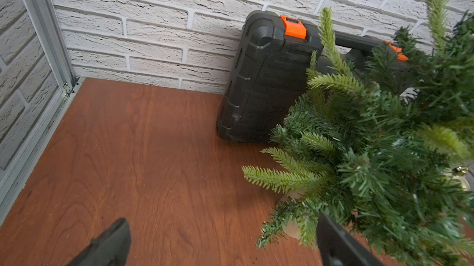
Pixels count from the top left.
lateral move to align with the black case at pixel (x=265, y=87): 7.4 centimeters to the right.
the black case at pixel (x=265, y=87) range from camera: 36.2 centimeters.
TCP approach distance the tree: 12.0 centimeters.
